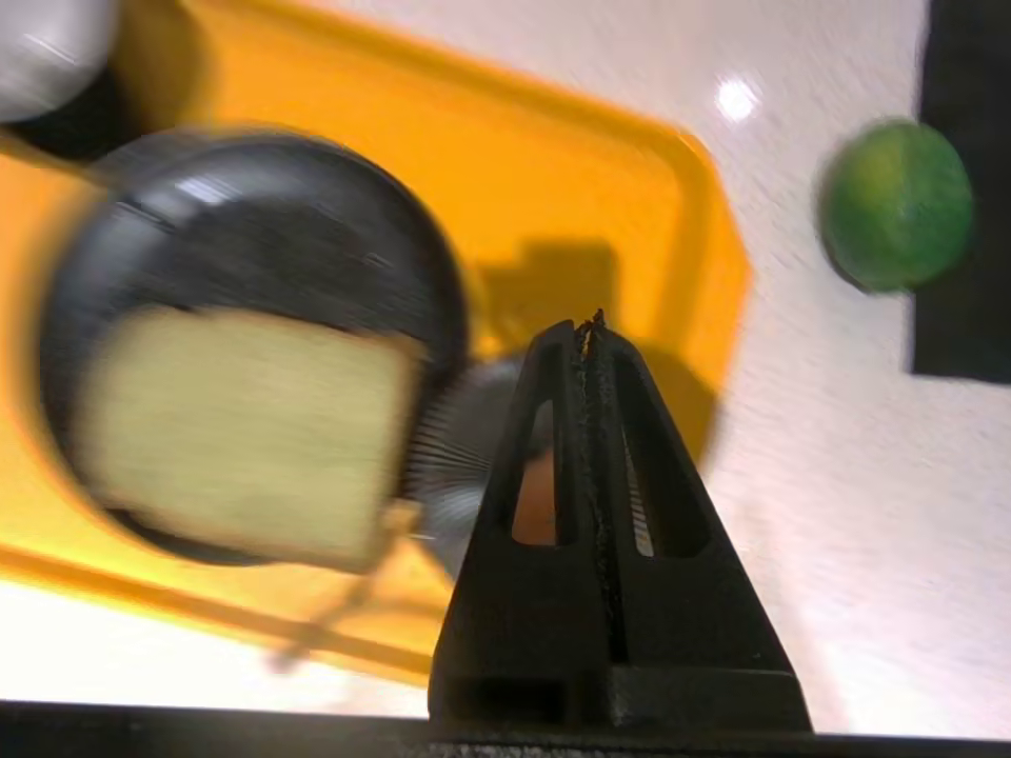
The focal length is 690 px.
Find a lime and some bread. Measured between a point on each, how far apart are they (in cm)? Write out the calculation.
Lime: pixel (897, 203), depth: about 31.7 cm
Bread: pixel (242, 422), depth: about 29.7 cm
Difference across the image: about 31.4 cm
Depth difference = 31.7 - 29.7 = 2.0 cm
Total distance = sqrt(difference across the image^2 + depth difference^2) = sqrt(31.4^2 + 2.0^2) = 31.5 cm
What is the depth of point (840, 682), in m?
0.359
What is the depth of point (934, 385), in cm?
37.7
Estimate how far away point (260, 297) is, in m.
0.320
